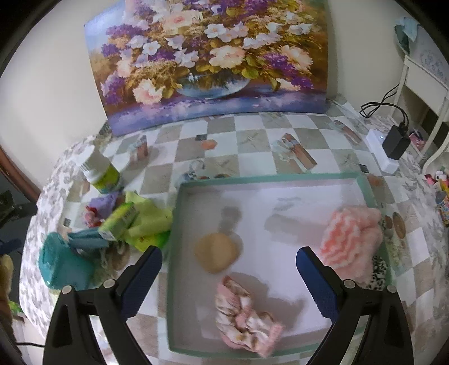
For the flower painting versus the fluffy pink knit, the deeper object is the flower painting.
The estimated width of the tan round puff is 0.053 metres.
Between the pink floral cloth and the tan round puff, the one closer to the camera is the pink floral cloth.
